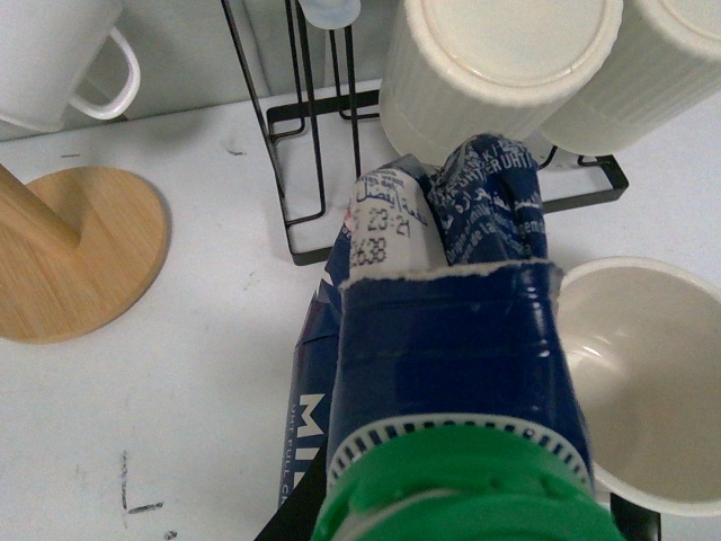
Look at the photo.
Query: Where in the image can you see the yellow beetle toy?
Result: I don't see the yellow beetle toy anywhere in the frame.
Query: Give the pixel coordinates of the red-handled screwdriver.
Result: There isn't a red-handled screwdriver in this view.
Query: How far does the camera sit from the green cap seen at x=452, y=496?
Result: 4.9 cm.
